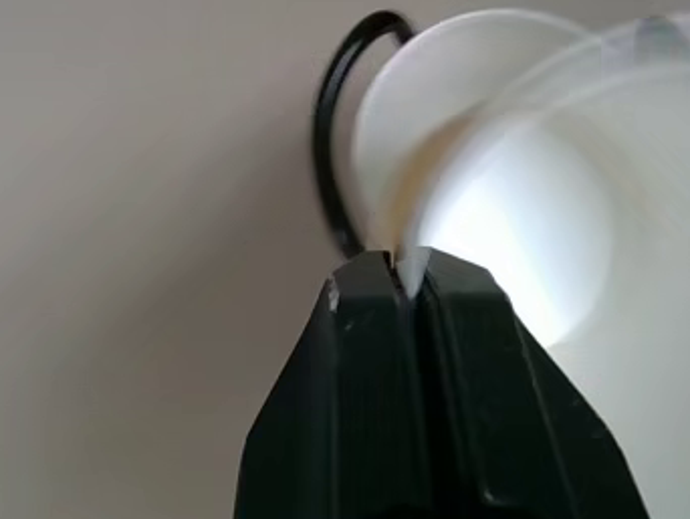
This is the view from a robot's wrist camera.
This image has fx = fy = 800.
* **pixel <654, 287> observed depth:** 5.7 in
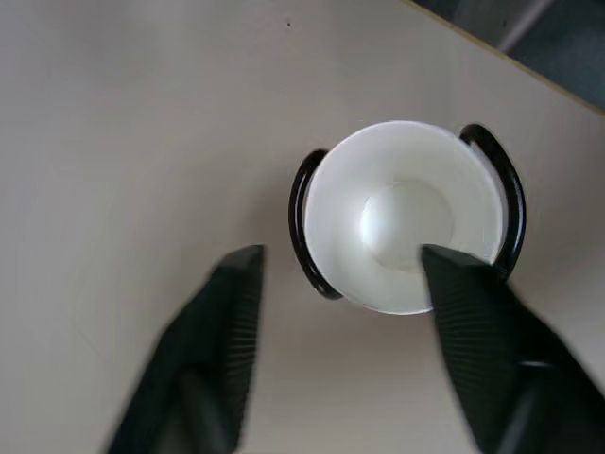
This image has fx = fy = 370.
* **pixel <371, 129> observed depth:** 6.3 in
